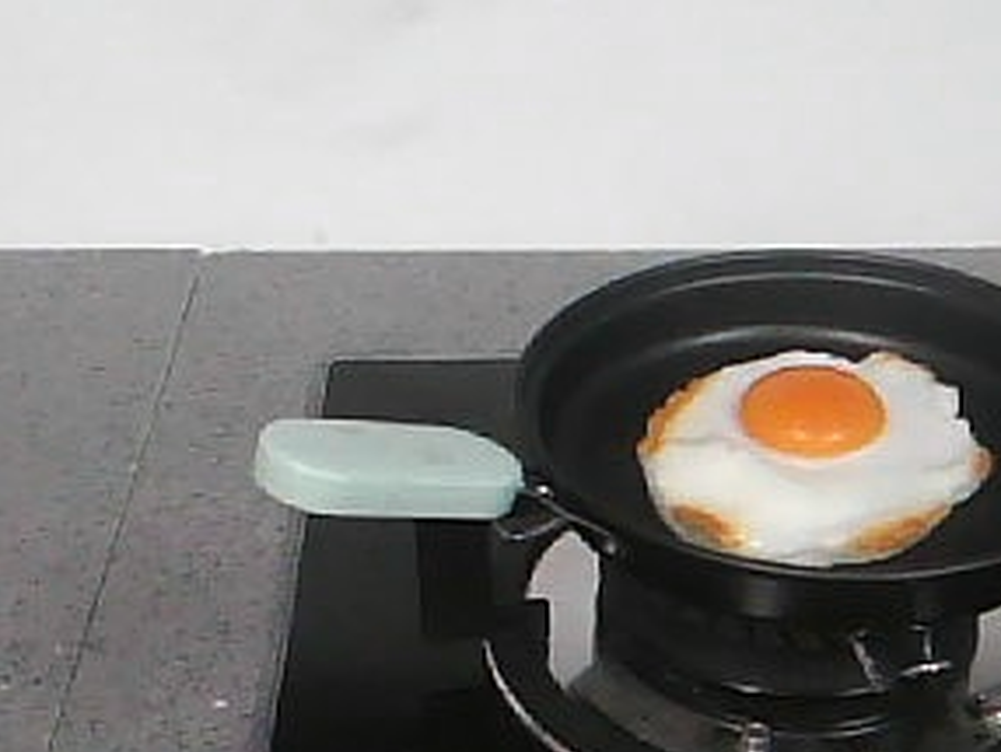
how long is the pale green handle
Report lengths in centimetres. No need to be exact. Answer: 6
Depth of the pale green handle from the viewer? Report lengths in centimetres. No need to be exact. Answer: 37
